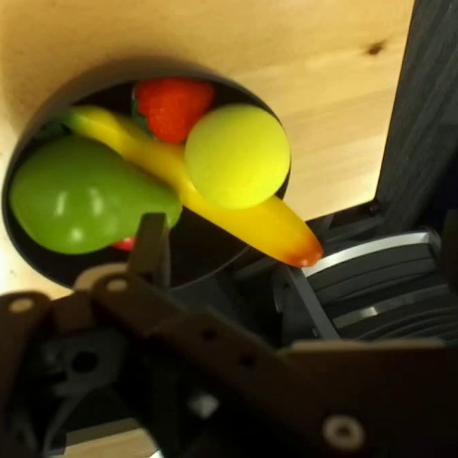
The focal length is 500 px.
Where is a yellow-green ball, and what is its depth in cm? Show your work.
Position in the image: (239, 156)
Endpoints: (187, 173), (288, 139)
Apparent size = √((288 − 187)² + (173 − 139)²) = 107 px
Physical size ≈ 6.2 cm
Depth = focal length × physical size / apparent size = 500 × 6.2 / 107 = 29.0 cm
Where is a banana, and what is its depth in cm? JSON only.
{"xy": [164, 164], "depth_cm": 30.5}
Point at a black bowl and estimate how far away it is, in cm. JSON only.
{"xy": [202, 252], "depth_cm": 34.6}
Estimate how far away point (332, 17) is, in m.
0.332
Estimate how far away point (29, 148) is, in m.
0.288
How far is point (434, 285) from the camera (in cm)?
141.1
